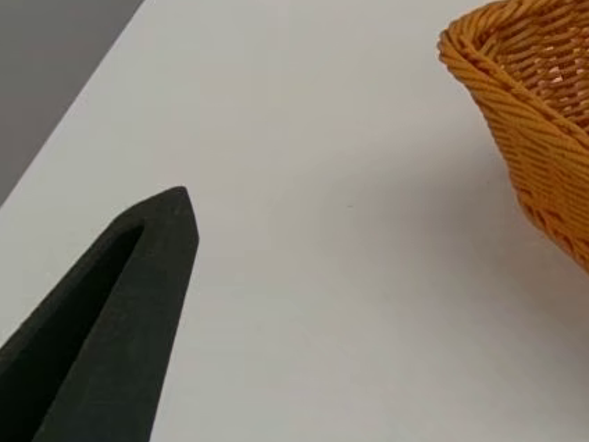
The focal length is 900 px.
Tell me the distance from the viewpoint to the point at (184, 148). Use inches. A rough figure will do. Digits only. 18
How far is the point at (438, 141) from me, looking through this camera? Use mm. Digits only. 442
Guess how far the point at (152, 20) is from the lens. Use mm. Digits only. 550
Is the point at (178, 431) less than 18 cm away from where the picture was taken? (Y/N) N
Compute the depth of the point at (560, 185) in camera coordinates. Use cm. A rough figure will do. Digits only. 35
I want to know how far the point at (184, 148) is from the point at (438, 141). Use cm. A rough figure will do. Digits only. 12
